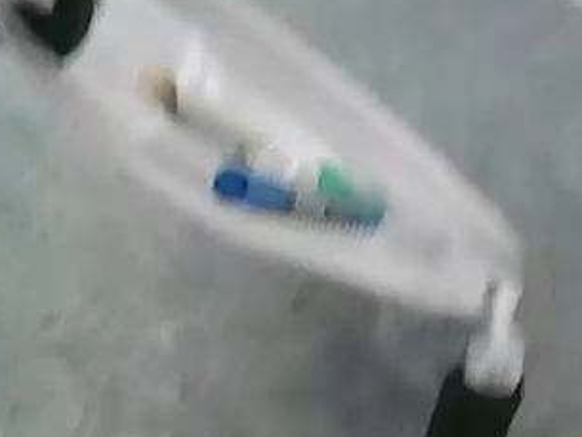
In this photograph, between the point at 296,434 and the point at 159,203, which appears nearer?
the point at 296,434

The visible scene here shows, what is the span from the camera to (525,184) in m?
0.41

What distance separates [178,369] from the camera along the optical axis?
317 millimetres

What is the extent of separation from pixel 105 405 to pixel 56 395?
0.063 feet

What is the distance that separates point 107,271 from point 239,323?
0.195ft

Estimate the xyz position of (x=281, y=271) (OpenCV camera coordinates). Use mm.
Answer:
(-4, 22, 354)

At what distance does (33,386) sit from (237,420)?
0.08 metres

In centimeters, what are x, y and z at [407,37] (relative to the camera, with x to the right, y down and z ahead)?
(6.1, -9.5, 47.8)

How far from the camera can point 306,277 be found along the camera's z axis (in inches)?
13.92

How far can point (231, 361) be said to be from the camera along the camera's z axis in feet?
1.05

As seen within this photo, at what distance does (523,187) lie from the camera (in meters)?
0.41

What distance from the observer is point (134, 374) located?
1.033ft

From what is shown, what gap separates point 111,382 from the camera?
0.31 m

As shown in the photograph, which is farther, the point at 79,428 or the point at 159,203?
the point at 159,203

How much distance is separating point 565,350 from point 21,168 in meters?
0.24

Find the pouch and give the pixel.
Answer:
[283,165]

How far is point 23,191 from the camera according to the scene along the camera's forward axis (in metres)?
0.37
